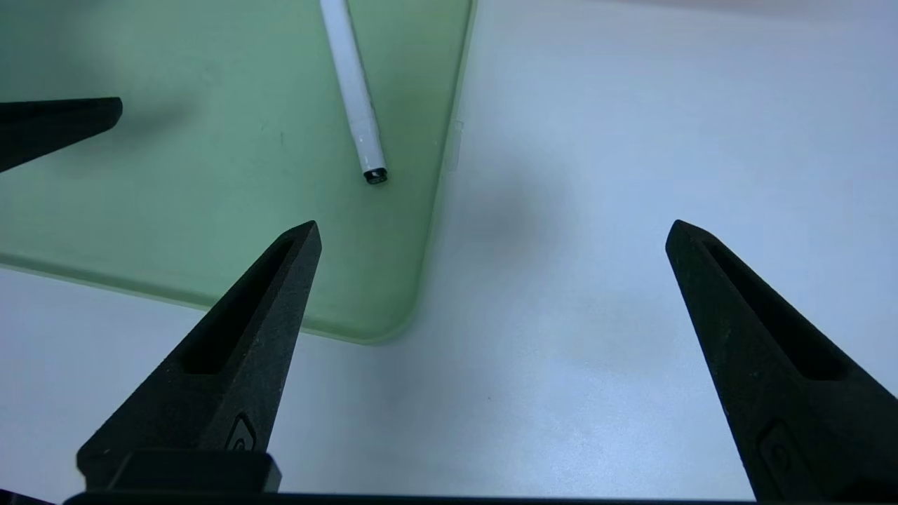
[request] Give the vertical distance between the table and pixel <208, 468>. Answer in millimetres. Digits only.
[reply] 215
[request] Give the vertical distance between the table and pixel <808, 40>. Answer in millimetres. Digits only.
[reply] 0
